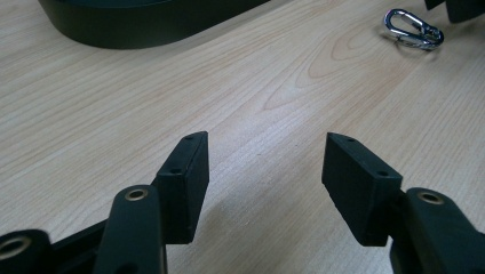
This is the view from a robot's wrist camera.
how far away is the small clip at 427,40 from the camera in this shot Approx. 19.1 cm.
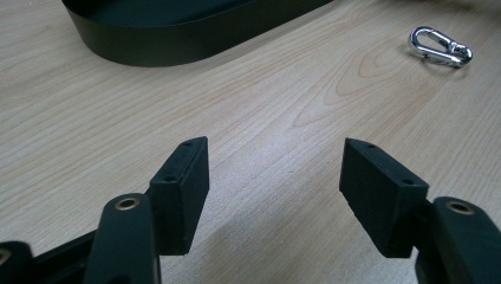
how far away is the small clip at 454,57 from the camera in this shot Approx. 19.6 cm.
